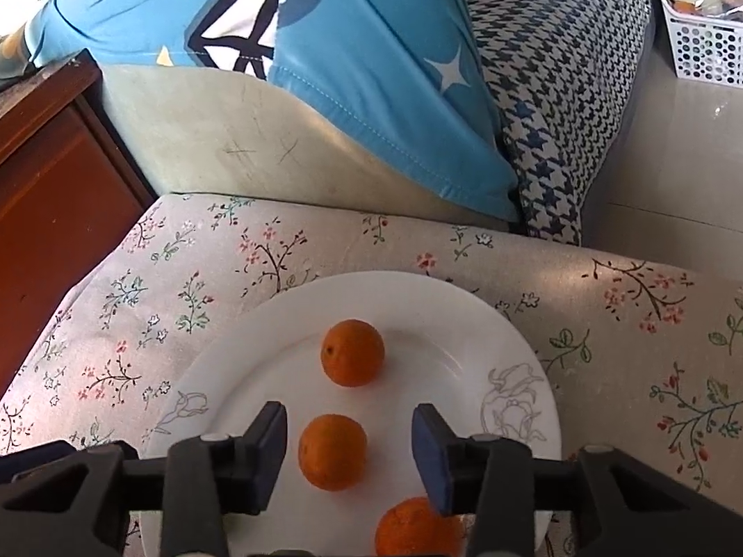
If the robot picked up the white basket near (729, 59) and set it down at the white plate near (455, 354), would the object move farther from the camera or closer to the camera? closer
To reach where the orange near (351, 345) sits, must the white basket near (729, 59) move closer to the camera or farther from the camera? closer
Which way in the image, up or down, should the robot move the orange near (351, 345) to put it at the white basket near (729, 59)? up
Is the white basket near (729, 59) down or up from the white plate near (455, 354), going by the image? up
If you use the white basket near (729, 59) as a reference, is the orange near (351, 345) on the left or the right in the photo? left
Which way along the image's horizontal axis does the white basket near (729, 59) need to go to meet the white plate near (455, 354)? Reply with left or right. left
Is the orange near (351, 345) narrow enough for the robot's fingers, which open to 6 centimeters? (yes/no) Yes.
